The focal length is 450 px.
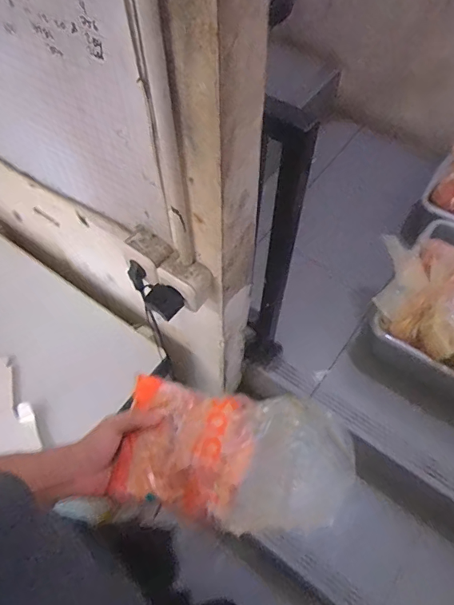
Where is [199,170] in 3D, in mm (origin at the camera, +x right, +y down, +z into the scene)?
(-34, -163, 559)

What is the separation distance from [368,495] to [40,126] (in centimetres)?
112.0

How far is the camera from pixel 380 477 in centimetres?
115.8

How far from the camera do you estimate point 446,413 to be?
1159 mm

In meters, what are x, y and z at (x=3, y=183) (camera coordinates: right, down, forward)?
(-0.520, -0.278, 1.052)

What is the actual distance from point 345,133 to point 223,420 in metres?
1.43

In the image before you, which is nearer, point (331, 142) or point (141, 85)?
point (141, 85)

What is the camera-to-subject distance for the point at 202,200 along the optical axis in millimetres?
597

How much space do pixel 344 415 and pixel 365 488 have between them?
19.7 cm

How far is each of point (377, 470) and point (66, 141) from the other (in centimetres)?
103.6

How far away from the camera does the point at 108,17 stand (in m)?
0.46

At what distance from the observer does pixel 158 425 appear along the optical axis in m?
0.55

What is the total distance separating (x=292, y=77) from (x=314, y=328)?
956mm

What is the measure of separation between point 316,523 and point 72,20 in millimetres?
1213

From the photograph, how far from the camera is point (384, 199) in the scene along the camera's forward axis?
1695 mm

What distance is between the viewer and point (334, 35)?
1.50 m

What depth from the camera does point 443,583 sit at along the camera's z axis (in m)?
1.09

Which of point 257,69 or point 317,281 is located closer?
point 257,69

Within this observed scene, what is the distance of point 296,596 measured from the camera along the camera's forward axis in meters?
1.21

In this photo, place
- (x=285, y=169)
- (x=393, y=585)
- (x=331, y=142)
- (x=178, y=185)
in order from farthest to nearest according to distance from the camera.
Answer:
(x=331, y=142) > (x=393, y=585) > (x=285, y=169) > (x=178, y=185)

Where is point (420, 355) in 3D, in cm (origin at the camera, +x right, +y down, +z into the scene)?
(44.6, 12.2, 104.7)

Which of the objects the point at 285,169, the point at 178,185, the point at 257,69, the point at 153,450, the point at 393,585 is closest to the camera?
the point at 257,69

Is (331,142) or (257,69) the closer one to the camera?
(257,69)
